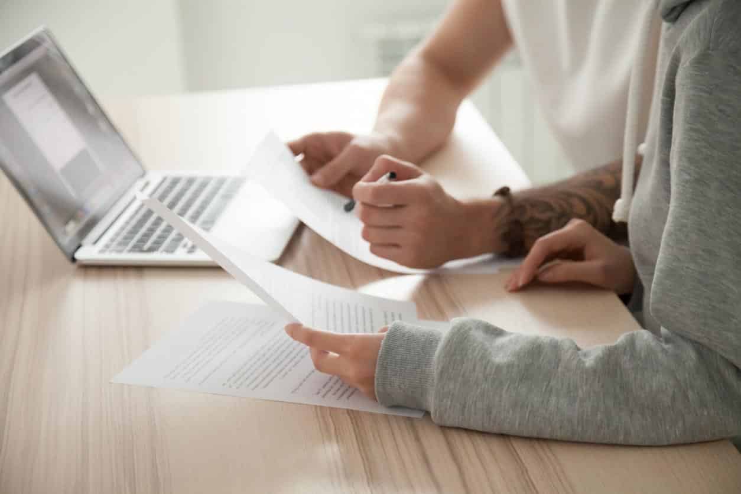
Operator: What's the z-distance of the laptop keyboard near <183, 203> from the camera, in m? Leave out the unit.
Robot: 1.426
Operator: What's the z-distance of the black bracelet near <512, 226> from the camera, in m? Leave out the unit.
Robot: 1.337
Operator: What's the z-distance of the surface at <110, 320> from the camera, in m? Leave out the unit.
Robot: 1.222
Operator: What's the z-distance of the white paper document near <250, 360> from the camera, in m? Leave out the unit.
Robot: 1.149
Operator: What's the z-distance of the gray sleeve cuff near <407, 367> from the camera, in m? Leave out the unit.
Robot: 1.079
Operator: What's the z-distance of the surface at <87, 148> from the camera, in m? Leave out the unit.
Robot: 1.403
